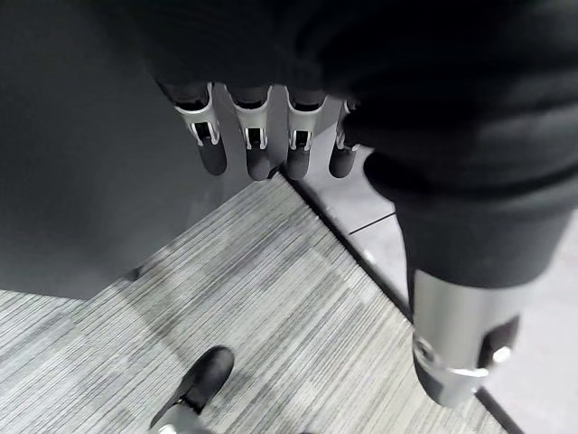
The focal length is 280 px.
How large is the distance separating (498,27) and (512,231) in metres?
0.04

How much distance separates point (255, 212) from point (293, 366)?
0.35 meters

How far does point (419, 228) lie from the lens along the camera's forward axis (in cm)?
7.3

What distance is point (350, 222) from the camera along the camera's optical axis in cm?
70.4

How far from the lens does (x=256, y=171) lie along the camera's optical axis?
161mm

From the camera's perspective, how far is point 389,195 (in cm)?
7.1

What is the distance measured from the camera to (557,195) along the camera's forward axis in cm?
5.5

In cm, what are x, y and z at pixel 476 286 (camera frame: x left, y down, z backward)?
(-4.9, 1.4, -7.7)

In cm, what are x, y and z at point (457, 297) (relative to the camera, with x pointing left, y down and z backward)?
(-4.7, 1.9, -8.3)

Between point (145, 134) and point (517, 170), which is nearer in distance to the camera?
point (517, 170)

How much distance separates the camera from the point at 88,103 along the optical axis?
0.13 metres

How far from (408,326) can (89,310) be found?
0.71 meters

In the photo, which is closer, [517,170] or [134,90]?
[517,170]

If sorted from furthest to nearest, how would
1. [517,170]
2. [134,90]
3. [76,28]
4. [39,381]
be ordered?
1. [39,381]
2. [134,90]
3. [76,28]
4. [517,170]

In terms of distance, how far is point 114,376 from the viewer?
0.49 m

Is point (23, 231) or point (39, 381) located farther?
point (39, 381)

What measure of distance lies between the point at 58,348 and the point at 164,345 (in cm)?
16.5

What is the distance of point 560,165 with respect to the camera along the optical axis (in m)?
0.05

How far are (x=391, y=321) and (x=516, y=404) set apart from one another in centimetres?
32.9

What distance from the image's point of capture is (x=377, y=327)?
711 mm

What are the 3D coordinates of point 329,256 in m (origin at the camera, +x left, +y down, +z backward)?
(-0.088, 0.059, -0.716)

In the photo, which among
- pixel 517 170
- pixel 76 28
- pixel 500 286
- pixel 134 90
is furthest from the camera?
pixel 134 90
